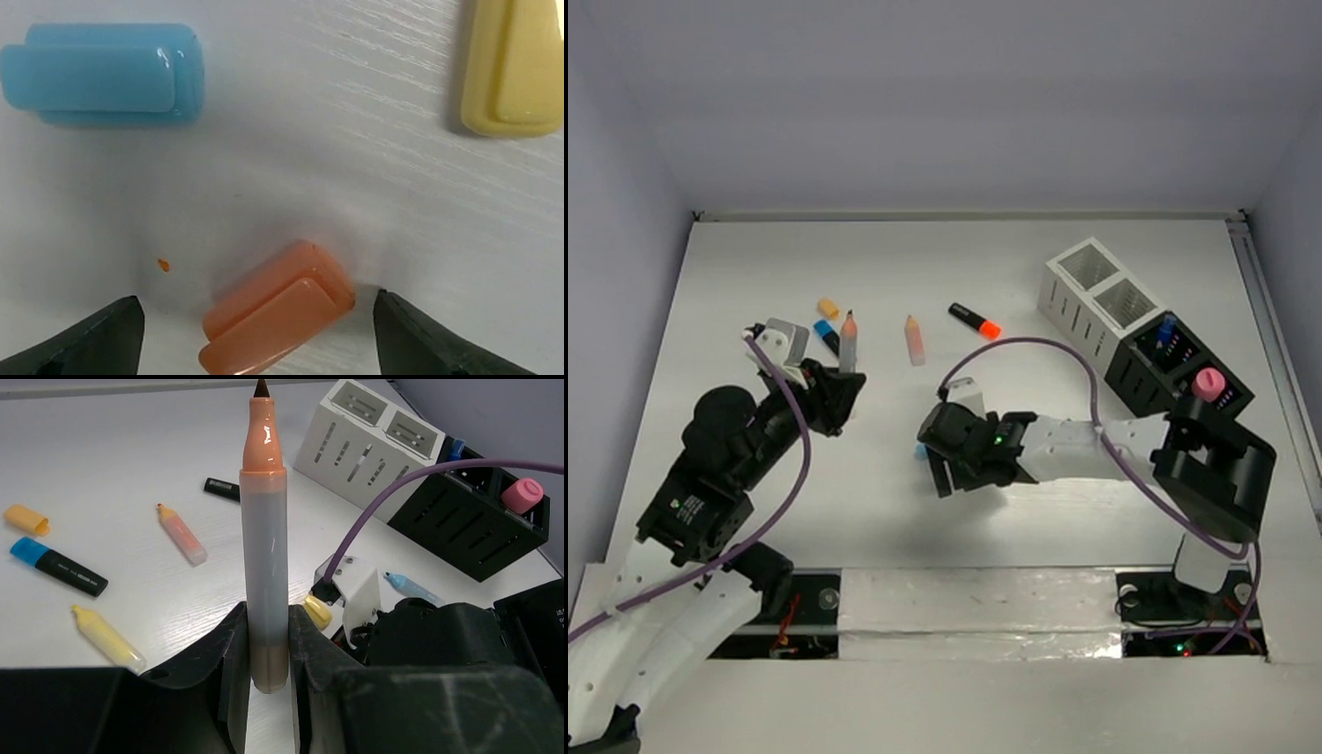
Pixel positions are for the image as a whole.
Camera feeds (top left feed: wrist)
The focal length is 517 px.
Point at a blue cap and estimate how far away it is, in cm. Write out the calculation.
Location: (104, 72)
Edge pixels: (101, 24), (101, 125)
Size in the image = 125 - 24 = 101 px
Actual size ≈ 2.4 cm
Depth = focal length * actual size / size in the image = 517 * 2.4 / 101 = 12.3 cm
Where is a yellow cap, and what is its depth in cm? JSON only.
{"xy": [528, 35], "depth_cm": 10.7}
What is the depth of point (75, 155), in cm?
13.9
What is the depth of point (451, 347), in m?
0.10
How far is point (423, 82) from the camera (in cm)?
12.8
